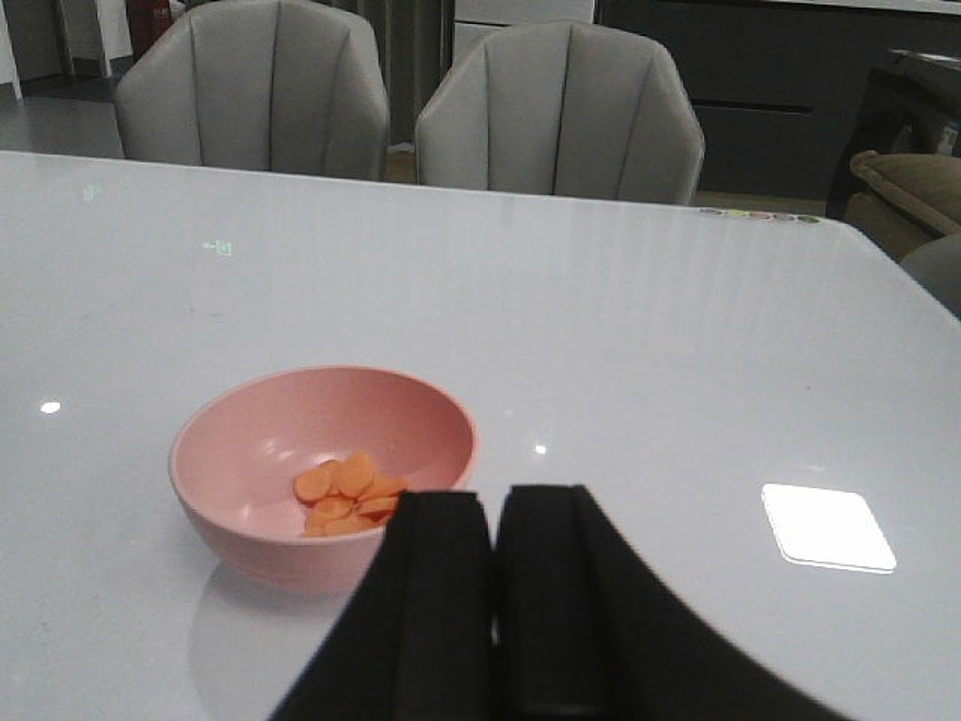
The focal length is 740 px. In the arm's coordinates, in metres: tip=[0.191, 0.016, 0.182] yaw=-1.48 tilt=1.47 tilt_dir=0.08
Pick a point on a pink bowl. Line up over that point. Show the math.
Pink bowl: at (237, 457)
Going straight down, the gripper lands at: (495, 546)
Error right in the image ≈ -0.119 m
Error up in the image ≈ 0.209 m
Image right, in the arm's axes = (cos(yaw), sin(yaw)) = (cos(-1.48), sin(-1.48)) = (0.091, -0.996)
Image up, in the arm's axes = (-sin(yaw), cos(yaw)) = (0.996, 0.091)
Move = error right * image right + error up * image up = -0.119 * (0.091, -0.996) + 0.209 * (0.996, 0.091) = (0.197, 0.138) m
Target = tip + move = (0.191, 0.016) + (0.197, 0.138) = (0.388, 0.154) m
Distance to move = sqrt(0.197^2 + 0.138^2) = 0.241 m
Lined up to begin with (within 0.02 m)? 0.241 >= 0.02, so no
